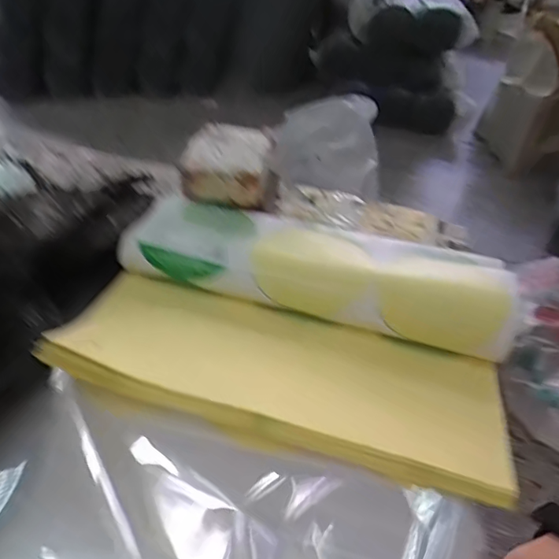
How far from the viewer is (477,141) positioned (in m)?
2.381

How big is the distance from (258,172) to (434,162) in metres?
1.641

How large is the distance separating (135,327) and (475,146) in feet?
7.295

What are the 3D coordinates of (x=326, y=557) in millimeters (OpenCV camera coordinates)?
(41, 246, 436)

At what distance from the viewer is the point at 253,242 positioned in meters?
0.672

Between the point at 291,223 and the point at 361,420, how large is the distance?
0.310 metres

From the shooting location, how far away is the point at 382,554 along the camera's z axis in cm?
43.3

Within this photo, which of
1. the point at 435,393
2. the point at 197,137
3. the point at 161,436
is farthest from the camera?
the point at 197,137

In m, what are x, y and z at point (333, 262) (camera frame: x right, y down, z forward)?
(0.073, -0.023, 0.669)

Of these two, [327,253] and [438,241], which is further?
[438,241]

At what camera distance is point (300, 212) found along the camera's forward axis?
2.591ft

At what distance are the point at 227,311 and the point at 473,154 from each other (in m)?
2.141

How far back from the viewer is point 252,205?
70.6cm

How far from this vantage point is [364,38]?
2.210 m

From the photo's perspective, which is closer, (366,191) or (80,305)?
(80,305)

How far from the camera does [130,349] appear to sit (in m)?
0.577

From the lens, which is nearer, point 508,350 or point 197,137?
point 508,350

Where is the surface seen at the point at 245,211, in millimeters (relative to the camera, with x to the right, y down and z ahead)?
(-49, -98, 710)

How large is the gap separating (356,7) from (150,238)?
2.170 meters

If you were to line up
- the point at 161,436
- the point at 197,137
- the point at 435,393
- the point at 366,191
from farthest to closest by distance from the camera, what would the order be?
the point at 366,191 > the point at 197,137 > the point at 435,393 > the point at 161,436

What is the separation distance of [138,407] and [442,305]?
393 millimetres

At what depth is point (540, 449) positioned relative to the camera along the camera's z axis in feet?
4.142

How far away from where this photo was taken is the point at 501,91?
2.097 meters
